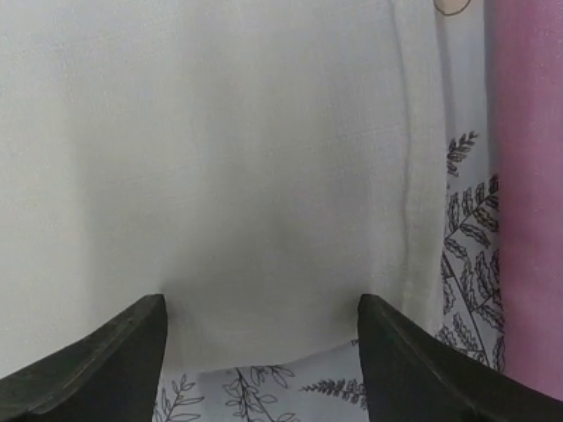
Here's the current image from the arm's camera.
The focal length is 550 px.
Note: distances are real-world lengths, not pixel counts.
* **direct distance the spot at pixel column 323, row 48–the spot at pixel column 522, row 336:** 8.7 centimetres
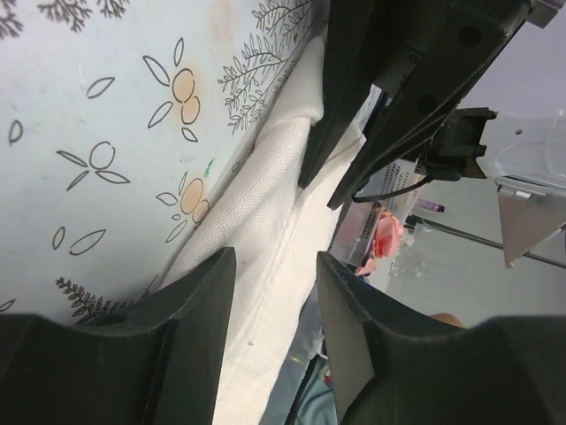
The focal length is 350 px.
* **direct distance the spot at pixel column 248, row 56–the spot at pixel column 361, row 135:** 13.9 centimetres
